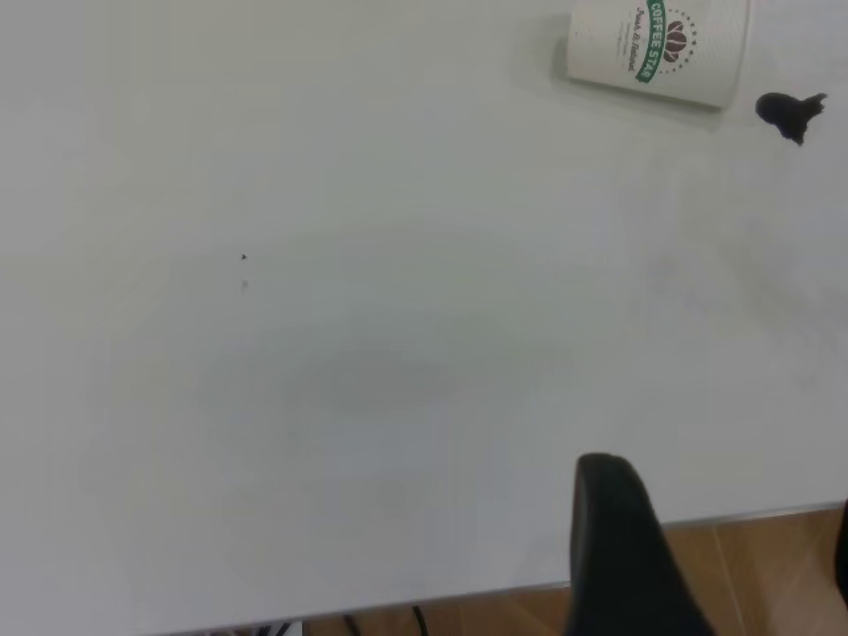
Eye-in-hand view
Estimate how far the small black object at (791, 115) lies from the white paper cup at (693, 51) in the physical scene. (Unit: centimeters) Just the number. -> 11
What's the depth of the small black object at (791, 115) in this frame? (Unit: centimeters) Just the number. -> 59
